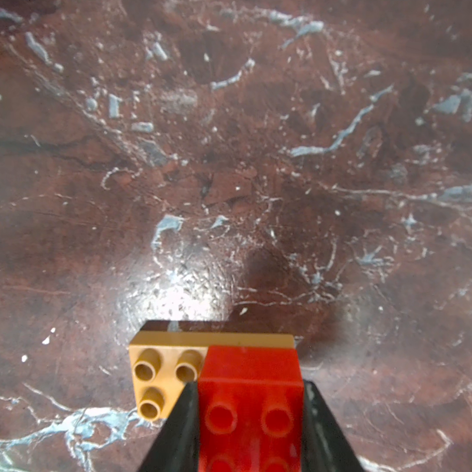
left or right from the gripper to the tan plate near 163,373: Left.
fingertip-to-red brick near 250,433 displacement: 0 cm right, 0 cm down, 1 cm back.
